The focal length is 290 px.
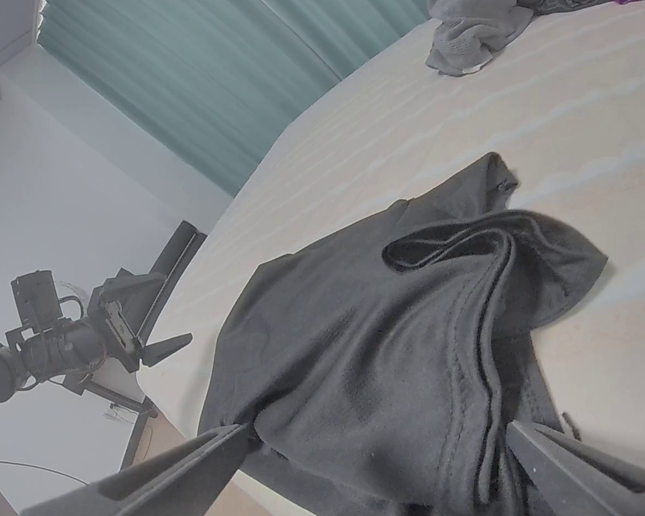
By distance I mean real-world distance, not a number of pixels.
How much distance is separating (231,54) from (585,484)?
2.168 meters

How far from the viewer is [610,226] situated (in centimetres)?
9.3

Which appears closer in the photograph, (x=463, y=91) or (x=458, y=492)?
(x=458, y=492)

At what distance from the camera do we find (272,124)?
198.4 cm

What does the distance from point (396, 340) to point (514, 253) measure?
0.067 meters

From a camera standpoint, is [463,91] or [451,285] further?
[463,91]

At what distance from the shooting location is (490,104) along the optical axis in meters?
0.227

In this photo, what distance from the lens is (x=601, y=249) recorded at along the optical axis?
0.301 feet

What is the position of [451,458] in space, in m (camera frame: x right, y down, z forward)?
(0.044, 0.071, 0.081)

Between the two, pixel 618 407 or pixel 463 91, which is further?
pixel 463 91

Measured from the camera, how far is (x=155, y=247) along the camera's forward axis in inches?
95.65

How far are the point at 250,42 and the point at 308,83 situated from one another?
1.444 ft

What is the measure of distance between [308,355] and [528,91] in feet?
0.922

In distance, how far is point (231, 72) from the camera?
172.1 cm

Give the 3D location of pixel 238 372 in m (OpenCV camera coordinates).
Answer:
(-0.074, 0.096, 0.234)

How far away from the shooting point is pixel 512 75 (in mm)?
231

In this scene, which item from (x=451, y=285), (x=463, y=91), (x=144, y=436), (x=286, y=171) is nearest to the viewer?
(x=451, y=285)

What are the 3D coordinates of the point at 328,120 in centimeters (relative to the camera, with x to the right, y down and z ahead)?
(0.9, -37.2, 74.9)

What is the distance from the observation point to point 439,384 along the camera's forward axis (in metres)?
0.101

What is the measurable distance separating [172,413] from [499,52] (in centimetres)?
68.2

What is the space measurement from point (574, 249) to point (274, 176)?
764 mm

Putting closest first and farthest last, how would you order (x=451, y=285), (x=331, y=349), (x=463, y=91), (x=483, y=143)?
1. (x=451, y=285)
2. (x=331, y=349)
3. (x=483, y=143)
4. (x=463, y=91)

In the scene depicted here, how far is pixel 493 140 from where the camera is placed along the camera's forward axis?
195 mm
